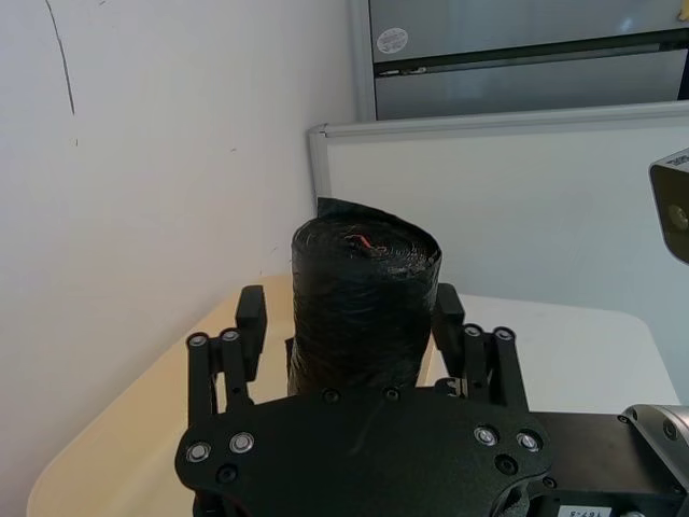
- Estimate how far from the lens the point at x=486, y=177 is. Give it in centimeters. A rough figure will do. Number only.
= 72
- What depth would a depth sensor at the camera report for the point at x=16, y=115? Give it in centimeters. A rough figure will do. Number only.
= 32
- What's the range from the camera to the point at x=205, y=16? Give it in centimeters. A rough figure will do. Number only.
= 50
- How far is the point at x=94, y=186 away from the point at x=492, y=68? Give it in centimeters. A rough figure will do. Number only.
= 86
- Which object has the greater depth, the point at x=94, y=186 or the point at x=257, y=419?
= point at x=94, y=186
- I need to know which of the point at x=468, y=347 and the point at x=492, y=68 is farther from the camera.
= point at x=492, y=68
